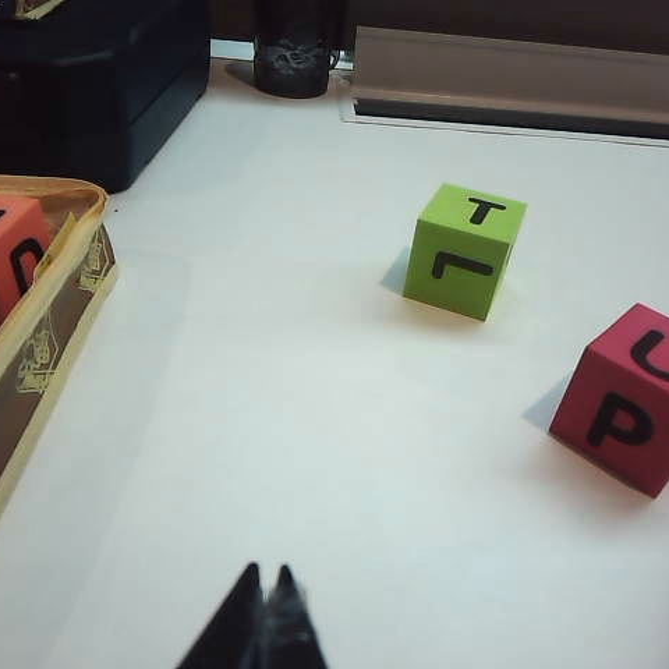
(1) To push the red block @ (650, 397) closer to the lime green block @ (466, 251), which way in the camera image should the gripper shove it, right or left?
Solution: left
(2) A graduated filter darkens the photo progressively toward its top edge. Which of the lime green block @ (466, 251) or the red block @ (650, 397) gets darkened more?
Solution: the lime green block
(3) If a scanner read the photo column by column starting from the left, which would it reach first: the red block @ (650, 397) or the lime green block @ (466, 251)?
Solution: the lime green block
